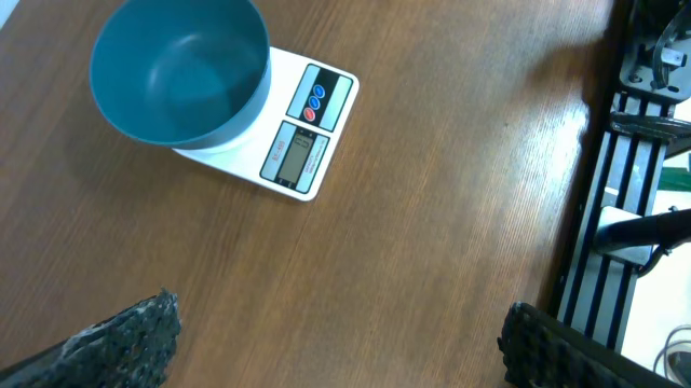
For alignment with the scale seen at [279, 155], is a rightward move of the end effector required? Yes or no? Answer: No.
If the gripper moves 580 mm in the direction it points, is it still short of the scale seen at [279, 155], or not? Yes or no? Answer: No.
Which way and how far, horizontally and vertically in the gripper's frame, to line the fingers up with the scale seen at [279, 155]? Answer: 71 mm to the left, then 55 mm down.
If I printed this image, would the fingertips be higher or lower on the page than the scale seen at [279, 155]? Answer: Lower.
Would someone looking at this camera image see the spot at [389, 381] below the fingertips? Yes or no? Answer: Yes.
